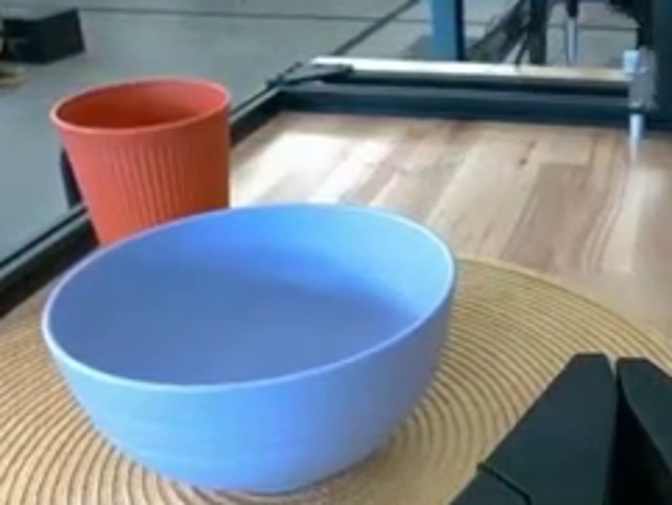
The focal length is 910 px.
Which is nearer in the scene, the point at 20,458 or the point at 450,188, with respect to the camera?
the point at 20,458

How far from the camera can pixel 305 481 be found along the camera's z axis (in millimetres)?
324

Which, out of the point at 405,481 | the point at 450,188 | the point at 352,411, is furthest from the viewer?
the point at 450,188

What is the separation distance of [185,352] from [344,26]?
4.025m

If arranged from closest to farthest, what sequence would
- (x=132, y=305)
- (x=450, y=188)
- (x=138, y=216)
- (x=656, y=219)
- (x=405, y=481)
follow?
1. (x=405, y=481)
2. (x=132, y=305)
3. (x=138, y=216)
4. (x=656, y=219)
5. (x=450, y=188)

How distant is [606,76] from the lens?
79.1 centimetres

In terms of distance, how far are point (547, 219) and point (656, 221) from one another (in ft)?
0.231

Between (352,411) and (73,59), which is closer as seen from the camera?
(352,411)

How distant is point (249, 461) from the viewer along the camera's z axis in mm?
308

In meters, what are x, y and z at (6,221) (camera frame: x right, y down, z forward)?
(-0.962, -0.093, 3.013)

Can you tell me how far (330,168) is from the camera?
0.689 metres

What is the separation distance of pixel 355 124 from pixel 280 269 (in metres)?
0.387

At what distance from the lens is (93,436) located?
0.411 metres

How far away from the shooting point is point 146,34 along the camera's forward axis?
4.456 meters

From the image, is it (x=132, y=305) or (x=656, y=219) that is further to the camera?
(x=656, y=219)

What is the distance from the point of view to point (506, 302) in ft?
1.560

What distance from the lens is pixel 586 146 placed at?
0.689 metres

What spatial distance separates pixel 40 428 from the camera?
423mm

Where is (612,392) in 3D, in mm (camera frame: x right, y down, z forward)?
(28, 14, 89)

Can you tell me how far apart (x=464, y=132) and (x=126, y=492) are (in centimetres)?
45.2

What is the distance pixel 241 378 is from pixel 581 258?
219 mm

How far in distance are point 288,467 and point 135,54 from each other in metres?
4.012

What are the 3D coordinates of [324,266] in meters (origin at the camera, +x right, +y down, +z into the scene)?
(-0.003, 0.006, 0.414)
